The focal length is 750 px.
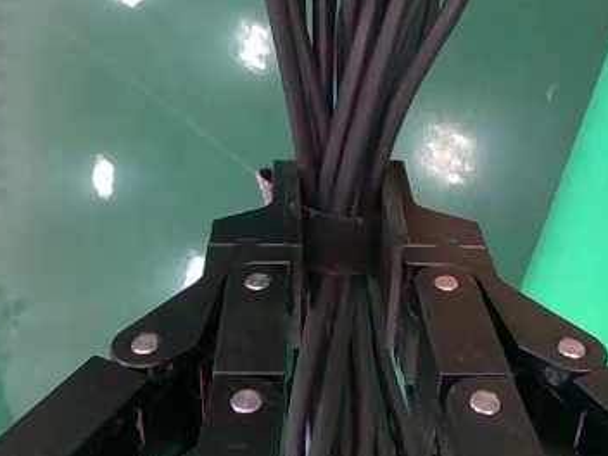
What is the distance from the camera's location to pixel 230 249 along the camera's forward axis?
0.440ft

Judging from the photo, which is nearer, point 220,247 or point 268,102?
point 220,247

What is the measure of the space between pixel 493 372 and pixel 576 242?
0.357 m

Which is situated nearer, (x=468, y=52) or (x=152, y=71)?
(x=468, y=52)

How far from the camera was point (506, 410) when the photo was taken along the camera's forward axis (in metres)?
0.094

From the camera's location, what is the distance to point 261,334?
0.109 metres

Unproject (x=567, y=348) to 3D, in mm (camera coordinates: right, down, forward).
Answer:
(38, 17, 111)

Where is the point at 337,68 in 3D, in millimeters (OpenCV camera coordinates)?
(7, -32, 149)

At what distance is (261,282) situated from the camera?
0.401 ft

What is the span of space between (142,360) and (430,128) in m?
0.418

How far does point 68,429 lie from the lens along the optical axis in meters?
0.094

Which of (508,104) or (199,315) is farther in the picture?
(508,104)

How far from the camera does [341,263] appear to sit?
0.494 ft

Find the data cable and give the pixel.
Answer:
(356,9)

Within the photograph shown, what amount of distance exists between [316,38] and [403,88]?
0.067 feet

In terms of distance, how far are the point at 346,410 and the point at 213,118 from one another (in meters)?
0.569

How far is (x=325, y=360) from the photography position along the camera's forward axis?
0.154 metres

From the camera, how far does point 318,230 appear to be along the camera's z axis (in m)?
0.150
